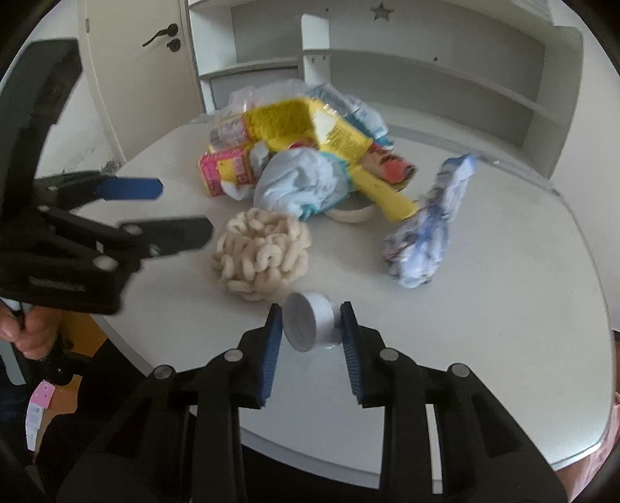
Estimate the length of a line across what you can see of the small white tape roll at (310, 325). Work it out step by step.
Real span ~ 2.7 cm
Opposite edges: (309, 291), (314, 349)
Apparent span = sqrt((314 - 309)**2 + (349 - 291)**2) = 58 px
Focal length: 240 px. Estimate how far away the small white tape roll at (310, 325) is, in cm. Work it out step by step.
Distance = focal length * real span / apparent span = 240 * 2.7 / 58 = 11.2 cm
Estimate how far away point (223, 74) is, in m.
0.361
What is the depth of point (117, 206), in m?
0.236
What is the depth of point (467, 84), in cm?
31.4
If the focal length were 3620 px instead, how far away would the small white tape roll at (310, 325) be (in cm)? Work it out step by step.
Distance = focal length * real span / apparent span = 3620 * 2.7 / 58 = 168.5 cm
